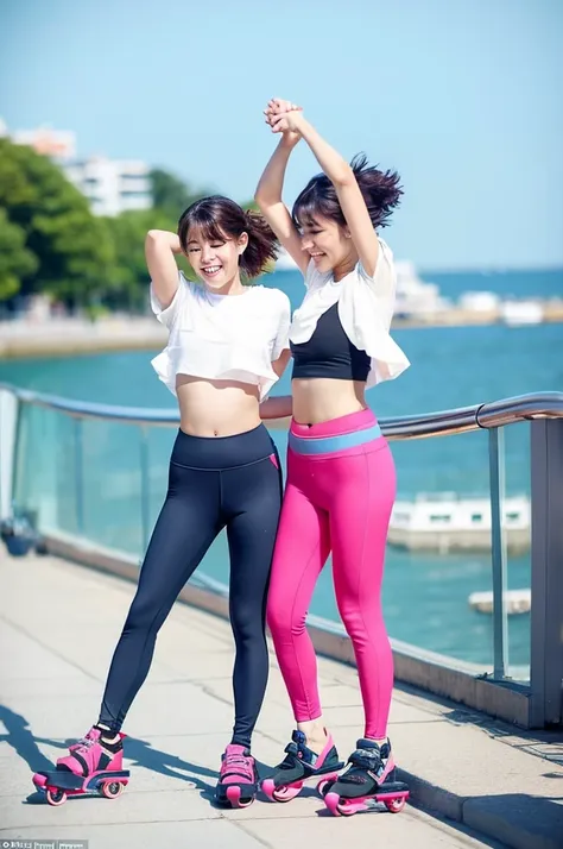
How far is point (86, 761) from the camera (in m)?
4.320
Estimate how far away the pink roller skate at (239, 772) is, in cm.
429.3
